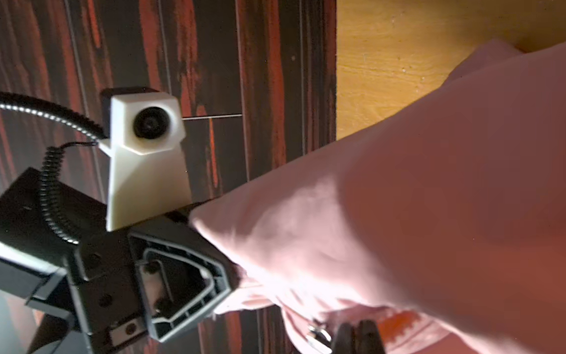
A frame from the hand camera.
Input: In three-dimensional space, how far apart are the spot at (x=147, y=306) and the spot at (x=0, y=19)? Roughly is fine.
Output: ~19 inches
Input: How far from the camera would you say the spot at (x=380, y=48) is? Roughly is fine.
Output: ~17 inches
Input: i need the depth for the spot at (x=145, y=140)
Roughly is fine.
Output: ~9 inches
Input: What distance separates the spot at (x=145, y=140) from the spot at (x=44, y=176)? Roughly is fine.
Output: ~4 inches
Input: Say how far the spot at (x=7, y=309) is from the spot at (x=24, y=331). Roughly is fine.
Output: ~2 inches
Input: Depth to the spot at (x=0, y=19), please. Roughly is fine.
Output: ~20 inches
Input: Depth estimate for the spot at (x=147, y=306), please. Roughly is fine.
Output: ~9 inches
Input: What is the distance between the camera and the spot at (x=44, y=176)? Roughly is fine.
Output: ~11 inches
